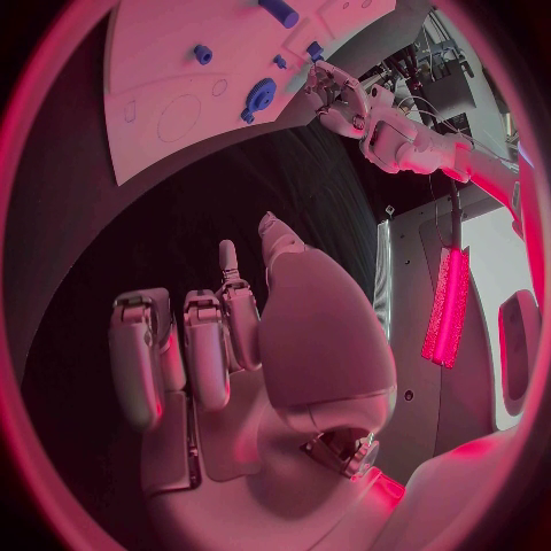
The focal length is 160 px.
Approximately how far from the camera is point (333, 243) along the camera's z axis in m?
1.17

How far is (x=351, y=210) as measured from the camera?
1658 millimetres

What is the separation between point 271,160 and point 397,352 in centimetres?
168.8

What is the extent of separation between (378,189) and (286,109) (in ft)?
10.37

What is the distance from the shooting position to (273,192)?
797 mm

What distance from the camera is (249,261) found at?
2.073ft

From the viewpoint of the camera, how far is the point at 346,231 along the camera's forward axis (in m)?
1.40

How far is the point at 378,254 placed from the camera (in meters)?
2.21

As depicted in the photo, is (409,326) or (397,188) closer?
(409,326)

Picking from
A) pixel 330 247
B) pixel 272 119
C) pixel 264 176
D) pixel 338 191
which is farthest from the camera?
pixel 338 191

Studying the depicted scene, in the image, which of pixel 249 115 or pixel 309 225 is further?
pixel 309 225

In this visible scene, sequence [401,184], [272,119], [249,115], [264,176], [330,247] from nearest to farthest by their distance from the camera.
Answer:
[249,115]
[272,119]
[264,176]
[330,247]
[401,184]

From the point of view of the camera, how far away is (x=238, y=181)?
2.120 ft

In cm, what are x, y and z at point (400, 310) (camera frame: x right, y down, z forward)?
(143.8, 31.7, 136.9)

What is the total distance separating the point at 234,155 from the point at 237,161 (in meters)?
0.03

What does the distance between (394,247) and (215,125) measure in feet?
9.23

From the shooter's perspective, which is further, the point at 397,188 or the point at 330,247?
the point at 397,188

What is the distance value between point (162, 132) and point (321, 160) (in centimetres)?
159.6

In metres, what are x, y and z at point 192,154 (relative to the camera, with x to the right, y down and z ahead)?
(-0.147, -0.180, 0.233)

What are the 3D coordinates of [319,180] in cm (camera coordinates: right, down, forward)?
(41.8, -65.3, 121.2)

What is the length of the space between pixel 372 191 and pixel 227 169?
3.10 metres

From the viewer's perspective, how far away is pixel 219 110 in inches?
7.09

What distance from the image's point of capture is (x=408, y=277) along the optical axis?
154.5 centimetres
